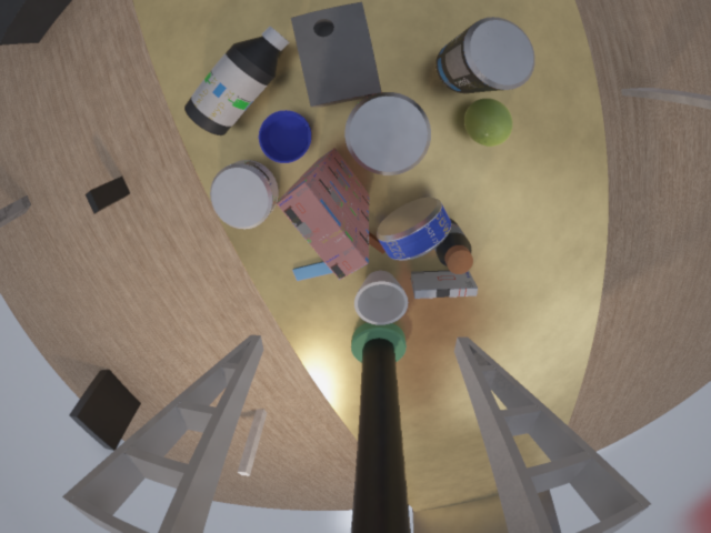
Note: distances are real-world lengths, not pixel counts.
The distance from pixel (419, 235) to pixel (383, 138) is 111 millimeters.
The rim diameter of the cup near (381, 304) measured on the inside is 62 millimeters.
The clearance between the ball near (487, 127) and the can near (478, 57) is 8 millimeters.
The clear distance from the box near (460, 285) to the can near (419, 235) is 58 millimeters.
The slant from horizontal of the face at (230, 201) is 0 deg.
